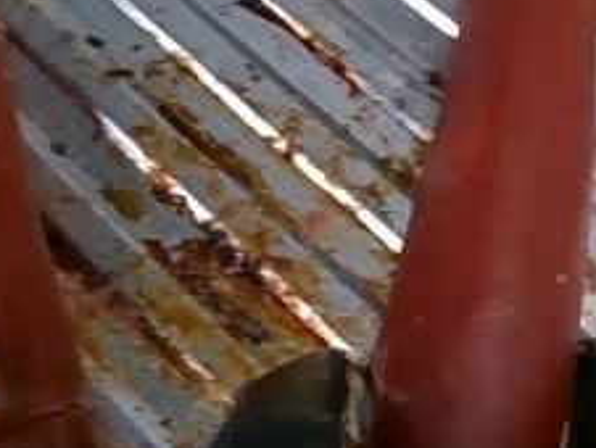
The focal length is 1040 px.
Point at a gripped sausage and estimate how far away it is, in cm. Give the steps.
Location: (457, 378)
Opposite edges: (374, 375), (570, 396)
Size in the image = √((570 − 374)² + (396 − 375)²) = 197 px
Real size ≈ 1.8 cm
Distance from the camera = focal length × real size / size in the image = 1040 × 1.8 / 197 = 9.5 cm
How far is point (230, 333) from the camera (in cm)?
11.9
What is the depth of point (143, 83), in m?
0.134
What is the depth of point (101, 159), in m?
0.130
